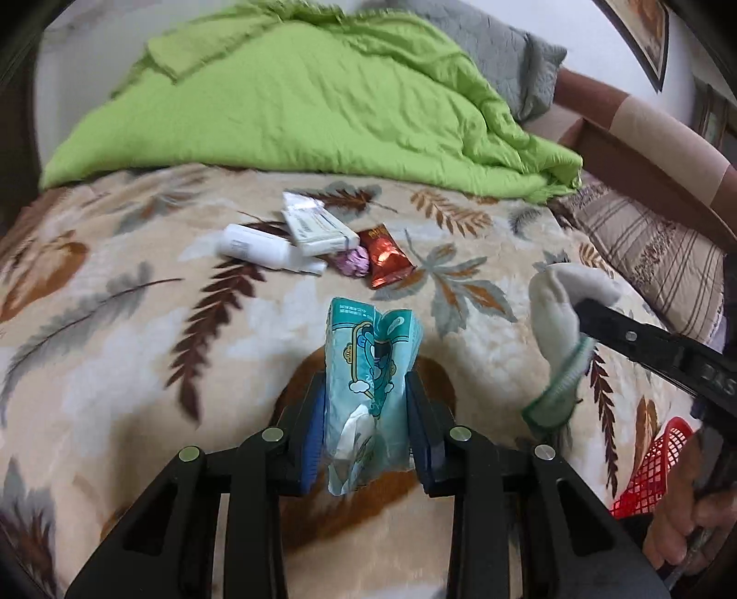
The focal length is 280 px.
Can you tell if point (429, 230) is closer to the camera than point (278, 385)?
a) Yes
b) No
b
Depth estimate for point (278, 135), please.
a) 17.6 cm
b) 38.4 cm
c) 56.7 cm
d) 26.0 cm
b
How far into the scene is point (393, 496), counting from the camera?
a) 13.3 cm
b) 7.5 cm
a
I'd like the distance from the camera to point (252, 88).
a) 18.1 cm
b) 35.4 cm
c) 9.2 cm
d) 4.7 cm
b
